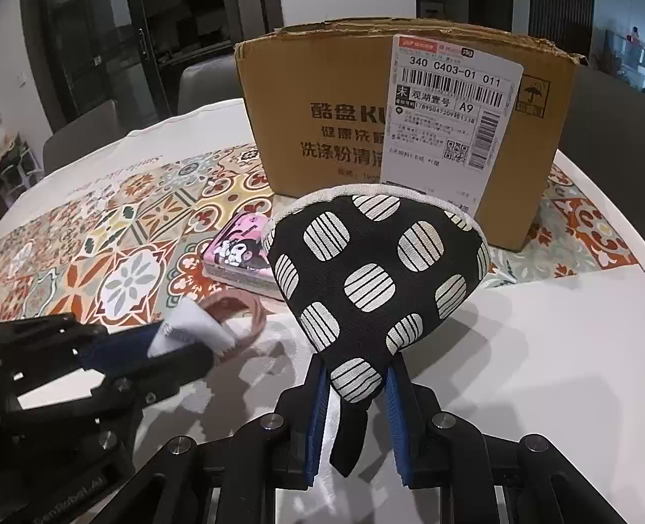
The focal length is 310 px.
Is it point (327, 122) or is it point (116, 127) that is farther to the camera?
point (116, 127)

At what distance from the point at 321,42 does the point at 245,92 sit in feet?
0.27

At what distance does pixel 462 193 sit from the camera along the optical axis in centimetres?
19.3

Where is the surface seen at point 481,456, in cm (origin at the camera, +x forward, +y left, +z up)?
(5.6, -3.7, -4.6)

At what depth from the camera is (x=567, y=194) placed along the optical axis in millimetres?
248

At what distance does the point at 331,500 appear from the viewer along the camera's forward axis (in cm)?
11.7

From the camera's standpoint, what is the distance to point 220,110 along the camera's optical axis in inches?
22.32

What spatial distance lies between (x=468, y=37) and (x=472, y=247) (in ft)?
0.38

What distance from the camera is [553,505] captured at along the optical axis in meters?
0.04

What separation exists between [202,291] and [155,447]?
118mm

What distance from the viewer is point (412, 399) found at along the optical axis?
0.08 metres

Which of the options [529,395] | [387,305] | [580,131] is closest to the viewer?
[387,305]

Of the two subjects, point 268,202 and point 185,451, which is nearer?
point 185,451

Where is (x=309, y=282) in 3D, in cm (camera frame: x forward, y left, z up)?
(11.4, 0.5, -0.7)

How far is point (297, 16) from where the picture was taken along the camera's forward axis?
1.06 meters

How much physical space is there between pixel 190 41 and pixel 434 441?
4.10 metres

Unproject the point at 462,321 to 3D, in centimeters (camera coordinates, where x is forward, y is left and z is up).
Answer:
(17.4, -8.5, -3.6)

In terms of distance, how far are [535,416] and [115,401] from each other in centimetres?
19.6

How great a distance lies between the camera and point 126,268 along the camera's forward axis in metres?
0.26

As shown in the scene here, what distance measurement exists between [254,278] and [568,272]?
232 mm

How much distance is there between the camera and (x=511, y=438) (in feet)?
0.39

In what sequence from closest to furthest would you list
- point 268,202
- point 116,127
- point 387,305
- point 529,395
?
point 387,305, point 529,395, point 268,202, point 116,127
